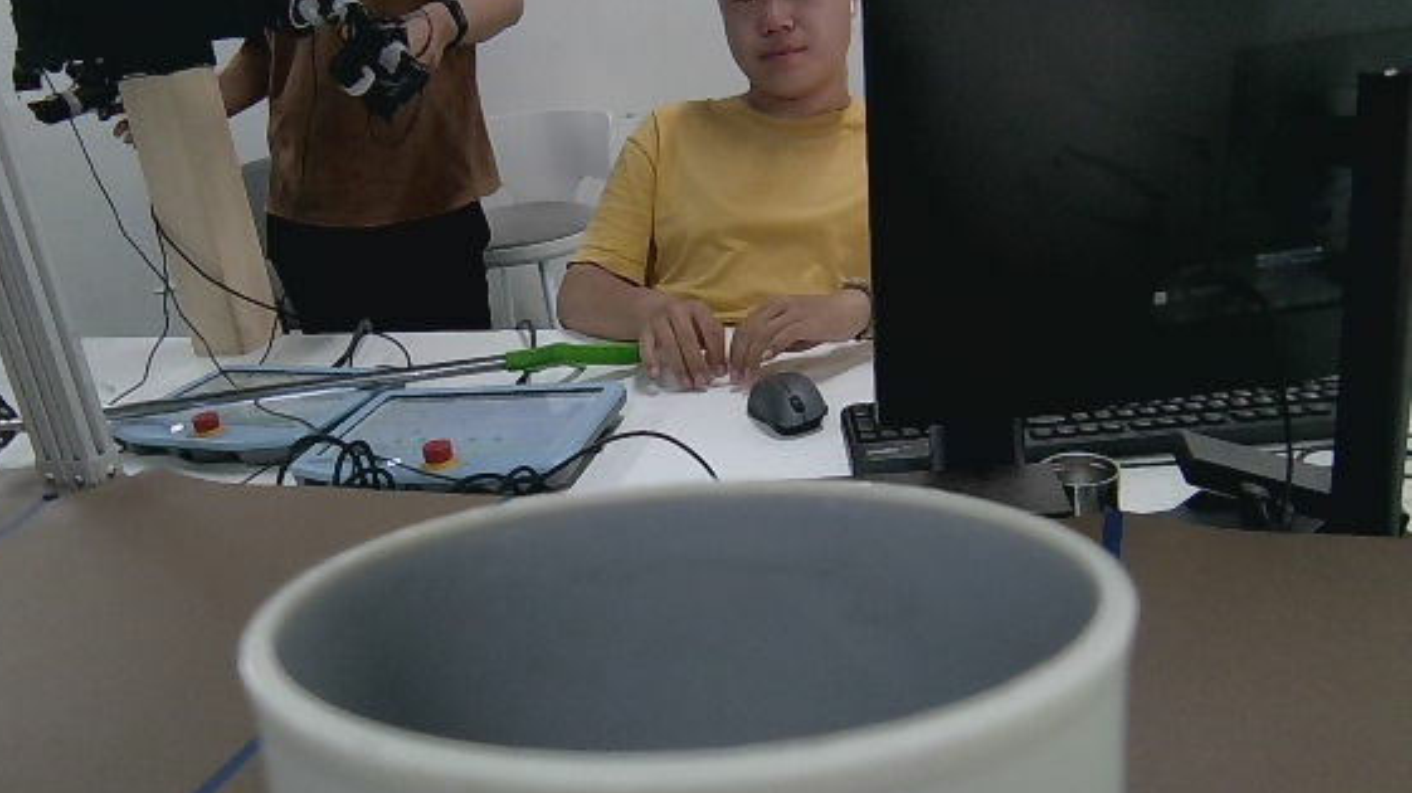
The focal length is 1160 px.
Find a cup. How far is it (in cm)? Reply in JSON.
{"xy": [716, 764], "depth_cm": 8.4}
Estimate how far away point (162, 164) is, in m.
1.607
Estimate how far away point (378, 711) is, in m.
0.136
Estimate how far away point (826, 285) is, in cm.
148.2
